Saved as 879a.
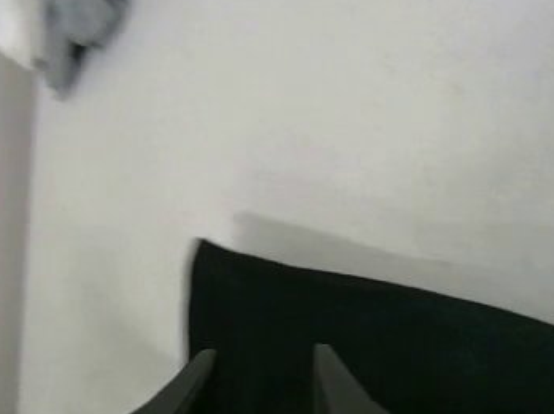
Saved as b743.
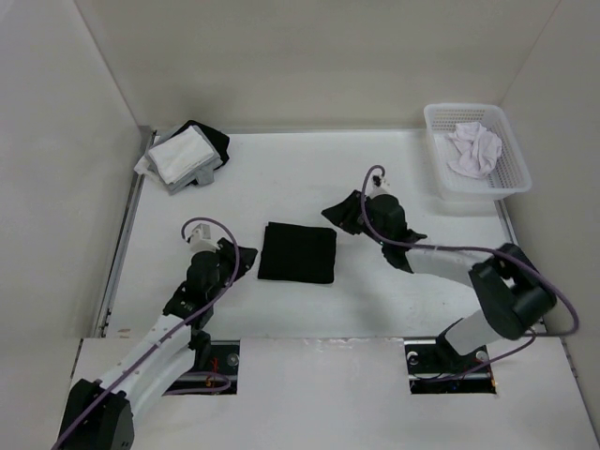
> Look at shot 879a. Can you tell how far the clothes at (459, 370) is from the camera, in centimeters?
21.1 cm
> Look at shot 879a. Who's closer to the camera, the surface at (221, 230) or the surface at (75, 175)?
the surface at (221, 230)
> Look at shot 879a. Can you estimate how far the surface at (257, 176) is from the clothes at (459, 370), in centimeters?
17.0 cm
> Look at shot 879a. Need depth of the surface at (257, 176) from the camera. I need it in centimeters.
34.6 cm
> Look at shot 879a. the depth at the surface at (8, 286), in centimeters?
70.4 cm
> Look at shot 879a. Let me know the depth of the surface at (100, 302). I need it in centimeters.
50.5 cm
